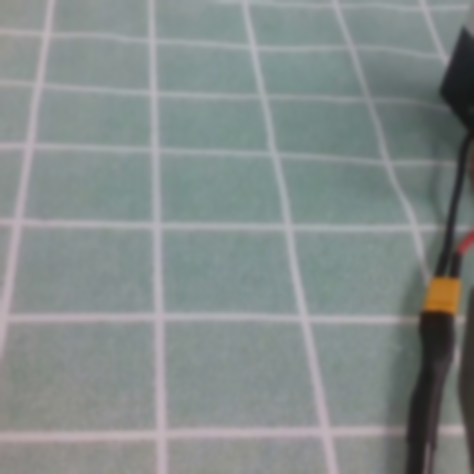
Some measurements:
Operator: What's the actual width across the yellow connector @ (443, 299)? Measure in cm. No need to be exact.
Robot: 1 cm
